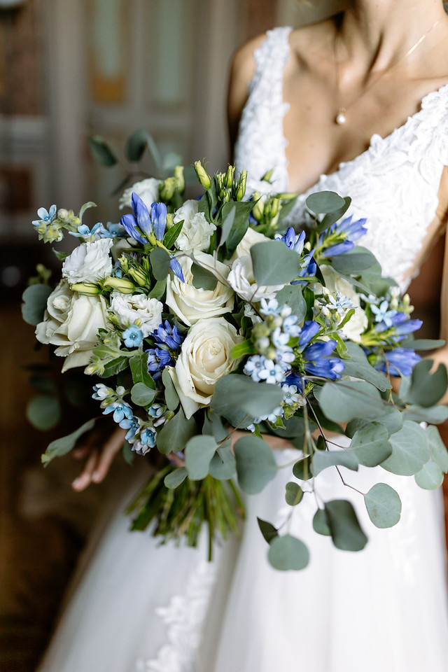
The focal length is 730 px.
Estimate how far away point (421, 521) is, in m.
0.936
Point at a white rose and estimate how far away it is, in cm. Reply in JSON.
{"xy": [204, 361], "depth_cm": 62.1}
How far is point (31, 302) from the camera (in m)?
0.750
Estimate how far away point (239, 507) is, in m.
0.958
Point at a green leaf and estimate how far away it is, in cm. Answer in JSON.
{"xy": [349, 400], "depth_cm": 56.8}
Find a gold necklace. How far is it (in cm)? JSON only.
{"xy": [344, 110], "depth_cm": 95.2}
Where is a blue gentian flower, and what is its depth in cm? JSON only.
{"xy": [399, 362], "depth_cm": 74.9}
